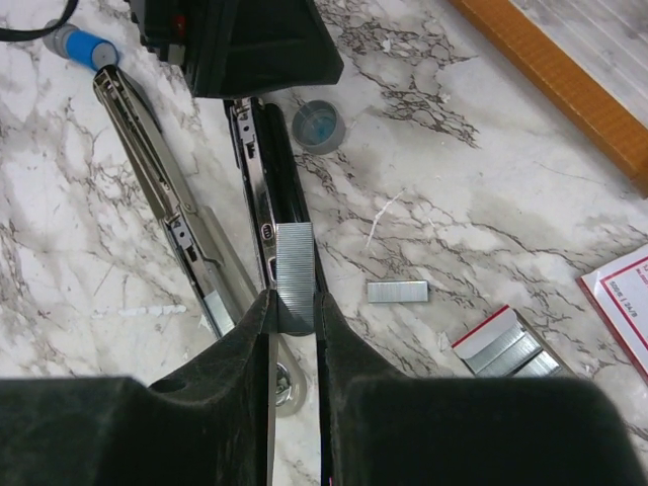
Find the distance between point (497, 241) and the camera.
(A) 5.2 cm
(B) 25.1 cm
(C) 11.5 cm
Answer: B
Is point (455, 389) less than 7 cm out from the lens?
(A) Yes
(B) No
Answer: A
Point (516, 107) is how far from the camera?
(A) 25.8 cm
(B) 46.4 cm
(C) 83.2 cm
Answer: A
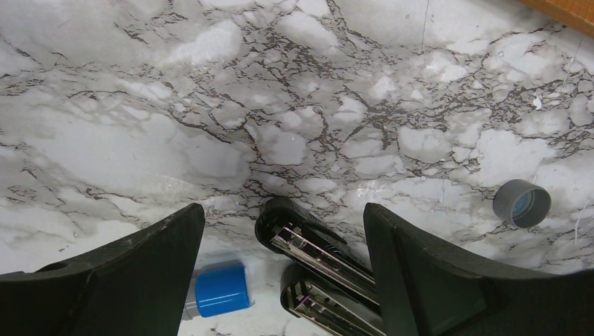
Find the distance between point (527, 75) and the camera.
(A) 1.9 cm
(B) 4.1 cm
(C) 19.6 cm
(D) 9.0 cm
Answer: C
Is point (17, 47) less than 8 cm out from the lens?
(A) No
(B) Yes
Answer: A
Point (394, 91) is how far from the camera?
(A) 12.9 cm
(B) 18.7 cm
(C) 26.9 cm
(D) 38.9 cm
Answer: B
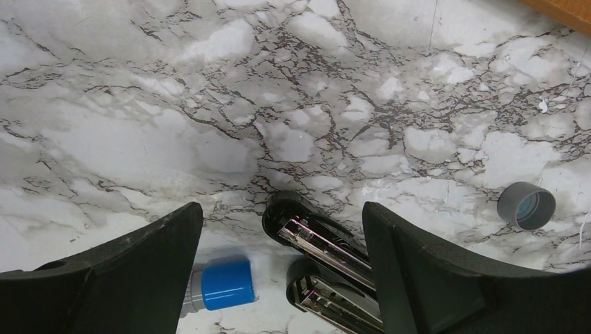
Find the distance between point (348, 120) and the camera.
(A) 19.0 cm
(B) 35.4 cm
(C) 65.9 cm
Answer: A
Is point (35, 99) less than 30 cm out from the lens?
(A) Yes
(B) No
Answer: A
Point (150, 267) is how far from the camera?
(A) 19.3 cm
(B) 9.4 cm
Answer: B
